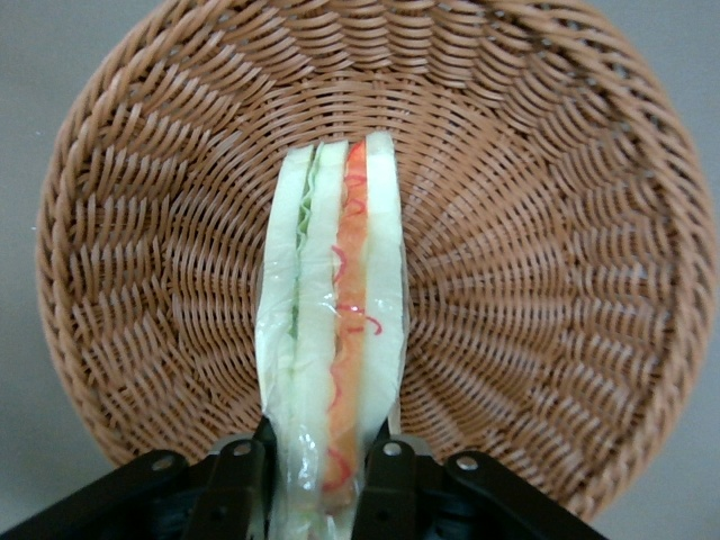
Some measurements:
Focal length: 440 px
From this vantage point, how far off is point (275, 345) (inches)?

~5.5 inches

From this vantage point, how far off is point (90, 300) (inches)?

~8.3 inches

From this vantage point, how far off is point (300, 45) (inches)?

~7.4 inches

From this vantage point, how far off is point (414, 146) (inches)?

~8.4 inches

